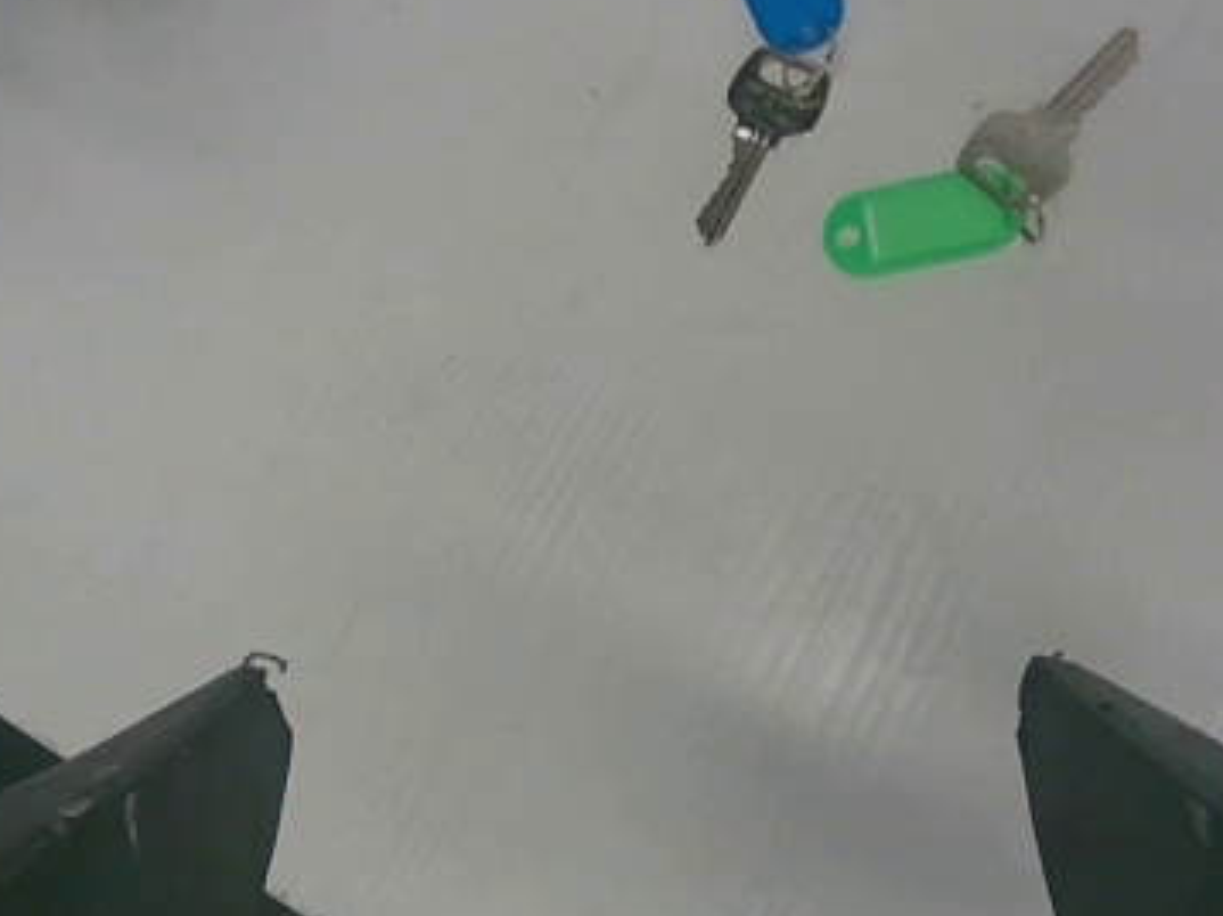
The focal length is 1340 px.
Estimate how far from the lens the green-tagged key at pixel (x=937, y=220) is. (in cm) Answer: Looks like 32.3 cm.
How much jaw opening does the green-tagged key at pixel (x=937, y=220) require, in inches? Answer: About 0.8 in, judging by the image.
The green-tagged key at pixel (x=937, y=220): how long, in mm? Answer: It comes to about 43 mm.
